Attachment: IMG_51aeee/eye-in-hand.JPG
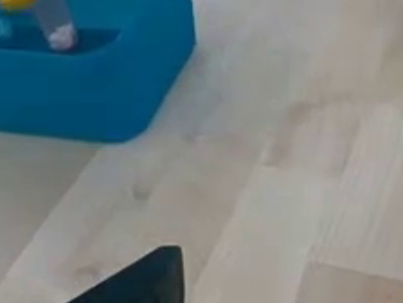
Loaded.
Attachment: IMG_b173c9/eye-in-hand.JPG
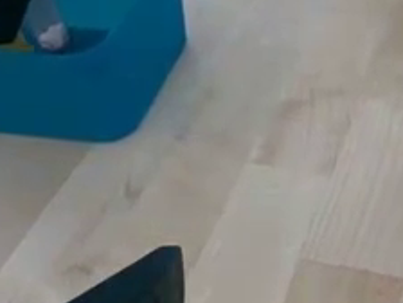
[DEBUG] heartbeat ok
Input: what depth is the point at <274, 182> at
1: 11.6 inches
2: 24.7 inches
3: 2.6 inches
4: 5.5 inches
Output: 1
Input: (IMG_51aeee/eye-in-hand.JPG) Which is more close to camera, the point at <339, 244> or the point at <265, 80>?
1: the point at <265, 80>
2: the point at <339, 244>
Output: 2
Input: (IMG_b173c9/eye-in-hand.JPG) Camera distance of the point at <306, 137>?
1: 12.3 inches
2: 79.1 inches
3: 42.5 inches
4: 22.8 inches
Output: 1
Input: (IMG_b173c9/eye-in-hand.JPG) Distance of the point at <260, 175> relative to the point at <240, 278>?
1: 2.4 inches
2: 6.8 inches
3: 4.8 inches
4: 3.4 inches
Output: 1
